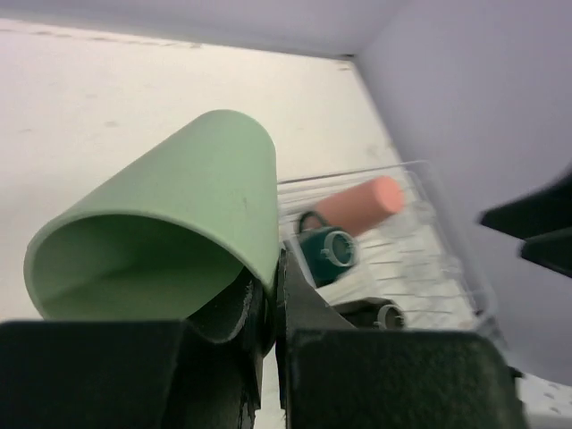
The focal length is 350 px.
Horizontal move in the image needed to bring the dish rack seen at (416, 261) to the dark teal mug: left.
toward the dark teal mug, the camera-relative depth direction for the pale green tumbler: farther
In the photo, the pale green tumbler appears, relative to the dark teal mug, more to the left.
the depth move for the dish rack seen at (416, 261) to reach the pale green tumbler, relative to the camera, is closer
